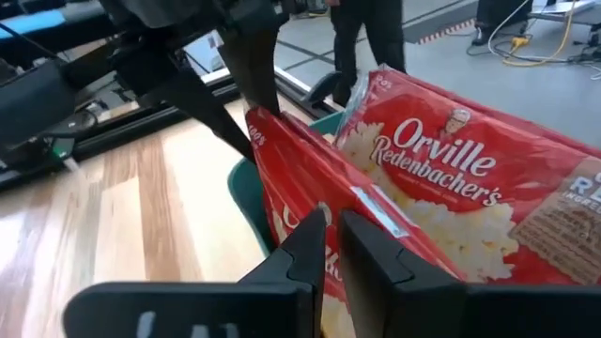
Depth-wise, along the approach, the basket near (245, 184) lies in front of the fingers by 10 centimetres.
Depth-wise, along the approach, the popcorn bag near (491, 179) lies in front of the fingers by 4 centimetres.
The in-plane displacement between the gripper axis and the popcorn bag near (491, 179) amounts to 8 centimetres to the right and 0 centimetres up.
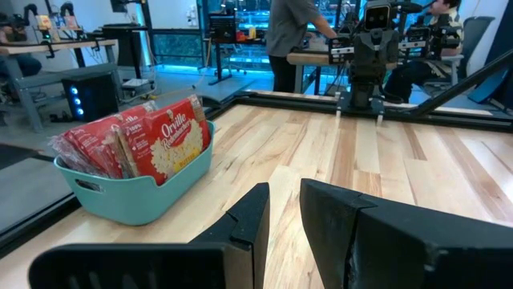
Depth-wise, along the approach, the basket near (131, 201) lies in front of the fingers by 16 centimetres.
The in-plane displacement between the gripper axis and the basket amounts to 16 centimetres to the left and 11 centimetres down.
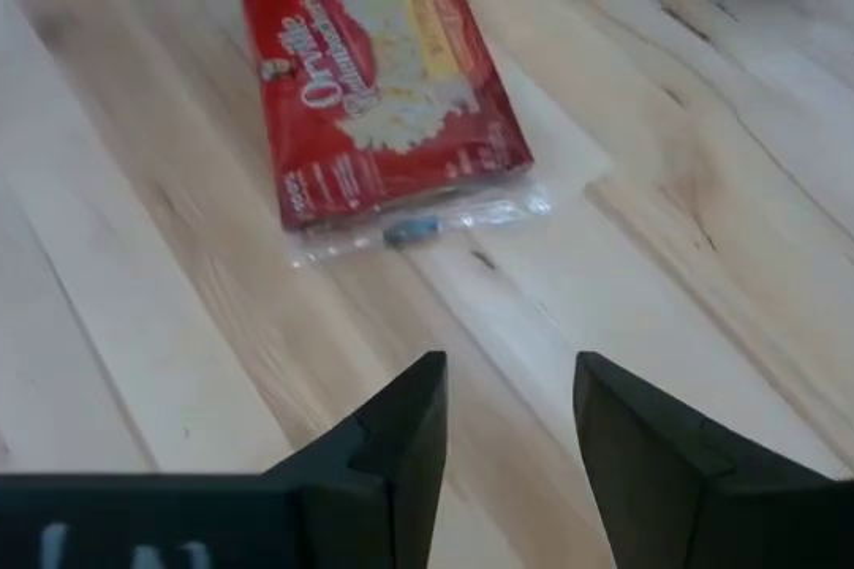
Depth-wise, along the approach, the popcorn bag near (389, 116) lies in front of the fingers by 13 centimetres.
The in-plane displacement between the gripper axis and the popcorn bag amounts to 4 centimetres to the left and 5 centimetres up.
